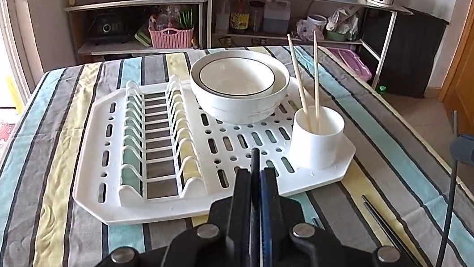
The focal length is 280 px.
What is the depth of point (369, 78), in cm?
159.4
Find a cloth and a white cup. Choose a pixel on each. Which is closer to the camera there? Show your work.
Cloth: pixel (38, 242), depth ~ 22.3 cm
White cup: pixel (311, 151), depth ~ 34.6 cm
Depths: 22.3 < 34.6
Closer: cloth
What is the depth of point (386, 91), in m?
1.94
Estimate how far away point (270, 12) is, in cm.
156.9
